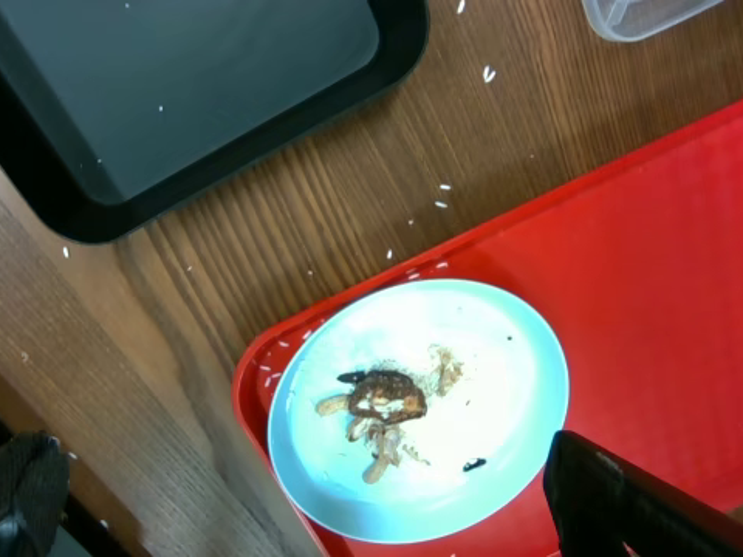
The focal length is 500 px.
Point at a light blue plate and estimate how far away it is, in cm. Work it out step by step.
Location: (465, 316)
Opposite edges: (279, 480), (556, 342)
Apparent size = √((556 - 279)² + (480 - 342)²) = 309 px
Real size ≈ 18.3 cm
Depth = focal length · real size / apparent size = 500 · 18.3 / 309 = 29.6 cm
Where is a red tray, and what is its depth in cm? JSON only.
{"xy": [647, 254], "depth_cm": 30.4}
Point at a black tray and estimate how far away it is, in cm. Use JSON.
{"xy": [93, 218], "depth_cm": 24.3}
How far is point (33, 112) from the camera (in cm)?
23.6
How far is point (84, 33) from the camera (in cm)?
22.9
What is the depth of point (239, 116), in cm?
24.8
